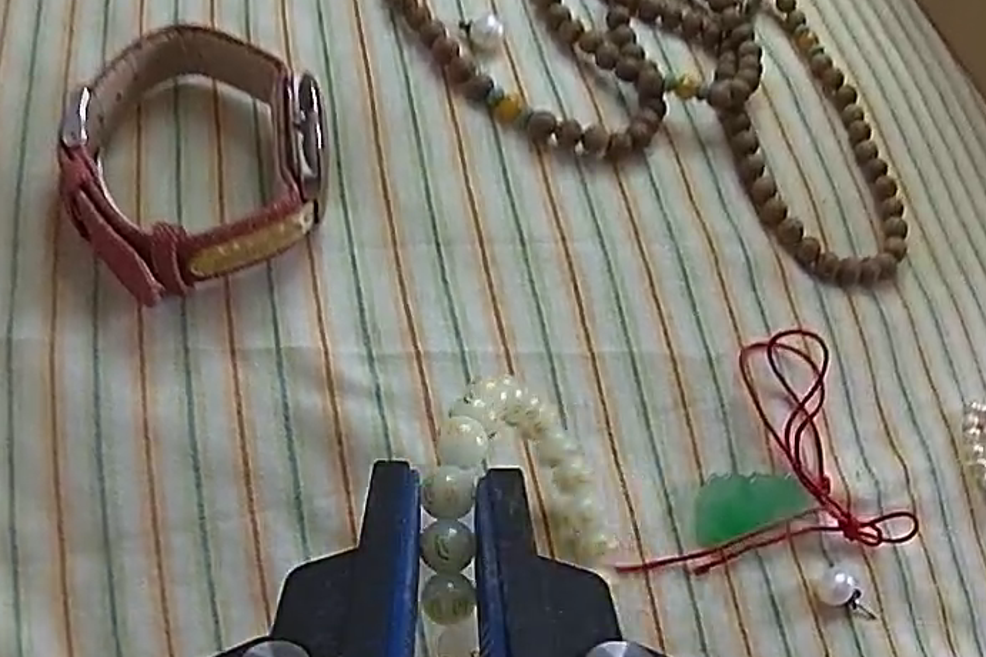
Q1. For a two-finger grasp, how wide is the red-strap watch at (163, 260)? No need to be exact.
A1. The red-strap watch at (163, 260) is roughly 6 cm across.

